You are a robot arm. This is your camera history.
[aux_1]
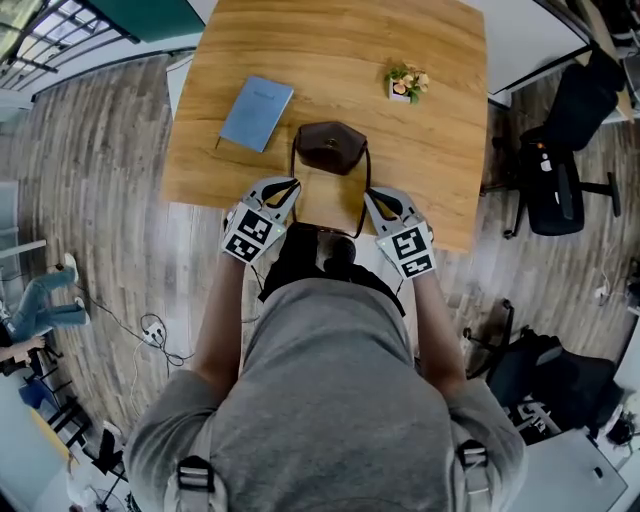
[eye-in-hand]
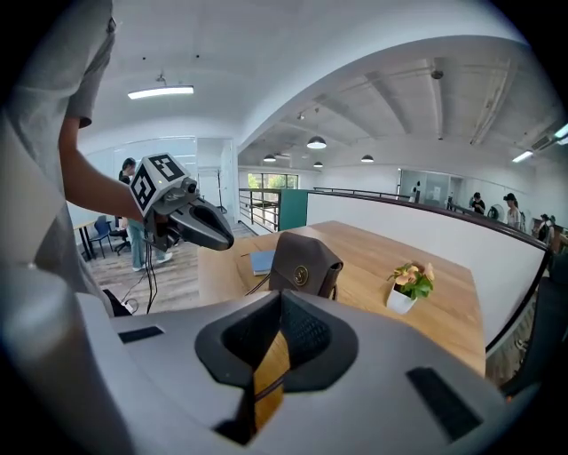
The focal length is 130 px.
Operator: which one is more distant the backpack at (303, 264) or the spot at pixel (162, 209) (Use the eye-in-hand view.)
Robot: the backpack at (303, 264)
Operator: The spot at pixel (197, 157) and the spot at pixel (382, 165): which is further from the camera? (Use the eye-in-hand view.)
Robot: the spot at pixel (382, 165)
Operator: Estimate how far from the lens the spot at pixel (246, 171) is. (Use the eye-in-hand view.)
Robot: 502 cm
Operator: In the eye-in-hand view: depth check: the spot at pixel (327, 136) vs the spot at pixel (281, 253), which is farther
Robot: the spot at pixel (327, 136)
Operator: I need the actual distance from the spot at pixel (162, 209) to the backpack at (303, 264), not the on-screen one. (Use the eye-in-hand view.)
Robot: 25 cm
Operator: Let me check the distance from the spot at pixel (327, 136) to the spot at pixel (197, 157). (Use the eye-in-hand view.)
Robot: 468 cm
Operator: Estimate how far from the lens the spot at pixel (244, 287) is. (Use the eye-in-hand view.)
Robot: 38 cm
